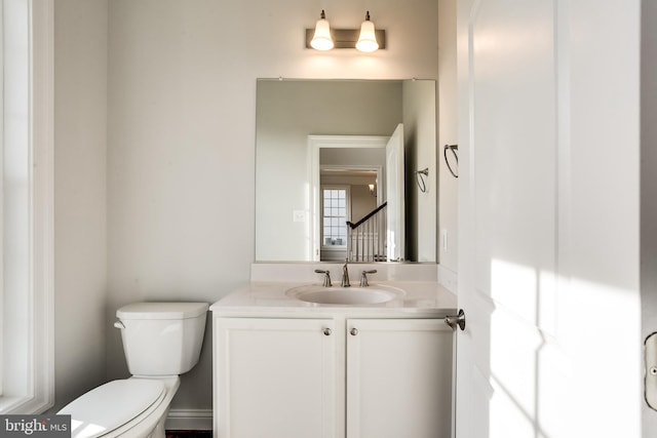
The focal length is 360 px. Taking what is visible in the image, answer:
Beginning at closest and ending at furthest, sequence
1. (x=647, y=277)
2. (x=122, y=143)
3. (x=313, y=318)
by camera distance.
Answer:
(x=647, y=277) → (x=313, y=318) → (x=122, y=143)

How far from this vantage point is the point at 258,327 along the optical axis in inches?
54.7

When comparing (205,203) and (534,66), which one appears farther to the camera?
(205,203)

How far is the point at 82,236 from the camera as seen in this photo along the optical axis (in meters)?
1.73

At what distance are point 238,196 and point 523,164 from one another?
59.4 inches

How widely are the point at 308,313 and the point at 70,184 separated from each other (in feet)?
4.15

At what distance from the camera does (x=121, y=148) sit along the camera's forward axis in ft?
6.26

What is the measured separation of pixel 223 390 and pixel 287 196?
98cm

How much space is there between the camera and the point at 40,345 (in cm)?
147

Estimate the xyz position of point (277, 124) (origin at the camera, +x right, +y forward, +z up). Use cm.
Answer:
(-28, 195, 51)

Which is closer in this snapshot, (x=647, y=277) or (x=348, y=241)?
(x=647, y=277)

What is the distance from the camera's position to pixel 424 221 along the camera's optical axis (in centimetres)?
191

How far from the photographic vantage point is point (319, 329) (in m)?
1.38

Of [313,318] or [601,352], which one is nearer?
[601,352]

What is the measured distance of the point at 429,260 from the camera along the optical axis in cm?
192

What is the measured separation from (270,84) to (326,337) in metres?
1.35

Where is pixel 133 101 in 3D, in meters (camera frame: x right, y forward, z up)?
(-1.04, 1.91, 0.63)

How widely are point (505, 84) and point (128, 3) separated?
6.68ft

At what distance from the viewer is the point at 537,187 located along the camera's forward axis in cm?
64

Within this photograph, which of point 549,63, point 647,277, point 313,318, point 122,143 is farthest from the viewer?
point 122,143

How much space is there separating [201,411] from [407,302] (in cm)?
128

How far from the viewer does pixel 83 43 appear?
1732 mm

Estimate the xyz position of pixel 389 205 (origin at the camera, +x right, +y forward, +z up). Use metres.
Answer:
(0.33, 1.95, 0.07)
